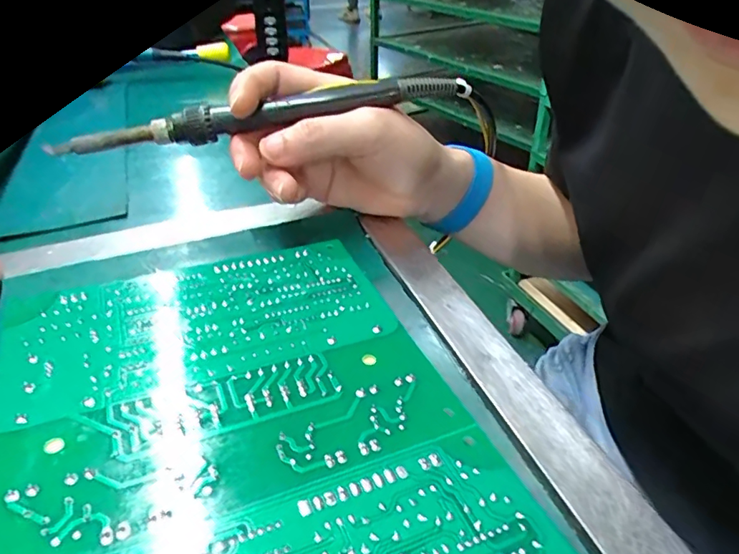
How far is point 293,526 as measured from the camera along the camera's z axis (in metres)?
0.150

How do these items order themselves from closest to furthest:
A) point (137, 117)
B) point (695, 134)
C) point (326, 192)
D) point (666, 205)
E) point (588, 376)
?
point (695, 134), point (666, 205), point (326, 192), point (588, 376), point (137, 117)

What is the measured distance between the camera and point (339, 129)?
269 mm

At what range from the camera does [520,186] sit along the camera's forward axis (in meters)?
0.360

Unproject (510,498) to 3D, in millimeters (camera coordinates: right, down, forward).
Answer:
(43, 67, 158)

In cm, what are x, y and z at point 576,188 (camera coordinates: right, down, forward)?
(11.5, -4.9, 29.1)

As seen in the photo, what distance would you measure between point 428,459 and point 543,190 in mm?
253

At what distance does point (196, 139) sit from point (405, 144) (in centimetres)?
11.0

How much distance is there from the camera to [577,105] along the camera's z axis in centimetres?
28.2

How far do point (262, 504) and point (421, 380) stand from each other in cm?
7.3

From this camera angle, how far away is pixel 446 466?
0.167m

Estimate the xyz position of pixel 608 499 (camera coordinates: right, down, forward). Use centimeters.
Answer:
(7.9, 7.3, 17.4)

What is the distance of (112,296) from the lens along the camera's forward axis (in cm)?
22.9

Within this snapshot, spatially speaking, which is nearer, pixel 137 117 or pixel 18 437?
pixel 18 437

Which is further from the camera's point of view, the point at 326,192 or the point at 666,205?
the point at 326,192

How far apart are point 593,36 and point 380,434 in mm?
215

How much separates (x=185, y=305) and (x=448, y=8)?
151.4 cm

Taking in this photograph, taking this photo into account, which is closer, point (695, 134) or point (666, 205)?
point (695, 134)

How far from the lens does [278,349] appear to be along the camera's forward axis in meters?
0.209

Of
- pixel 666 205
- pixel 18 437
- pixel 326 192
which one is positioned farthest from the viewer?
pixel 326 192

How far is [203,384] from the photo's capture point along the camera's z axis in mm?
191

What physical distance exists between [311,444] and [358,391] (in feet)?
0.092

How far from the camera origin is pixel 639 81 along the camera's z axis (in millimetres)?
229
